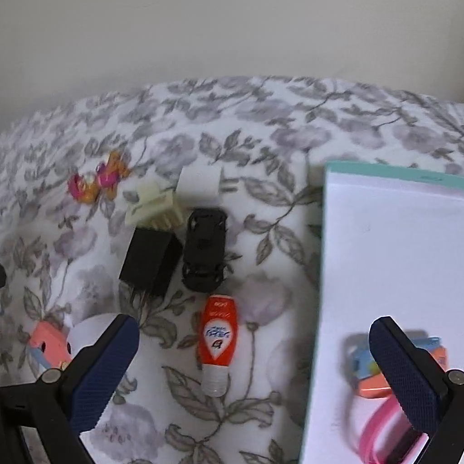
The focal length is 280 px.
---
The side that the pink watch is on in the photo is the right.
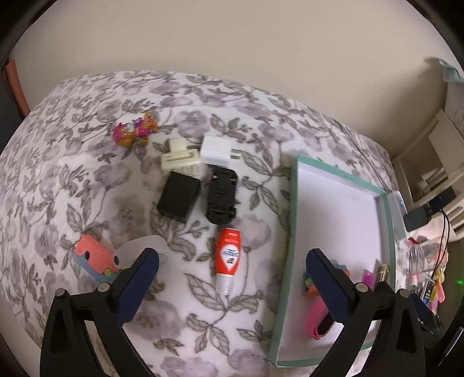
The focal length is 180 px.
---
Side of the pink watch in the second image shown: right.
